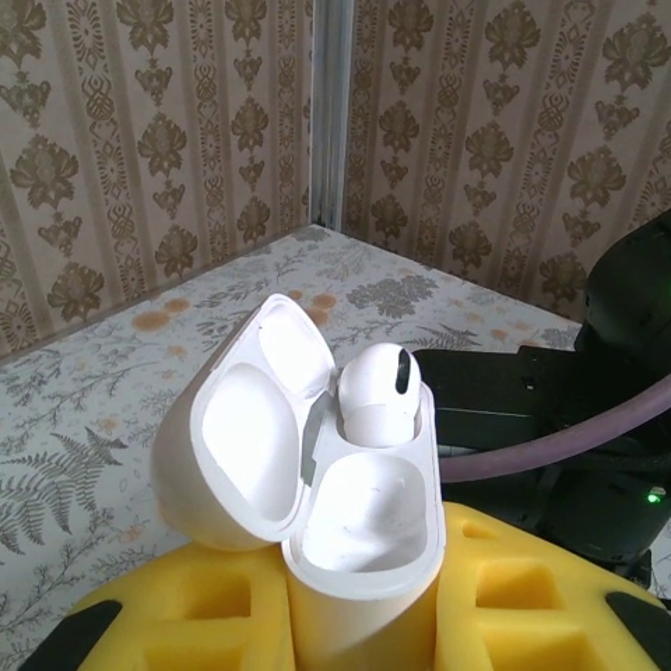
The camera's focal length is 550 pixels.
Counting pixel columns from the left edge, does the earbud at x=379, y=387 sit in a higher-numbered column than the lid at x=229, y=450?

yes

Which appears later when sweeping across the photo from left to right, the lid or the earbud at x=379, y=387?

the earbud

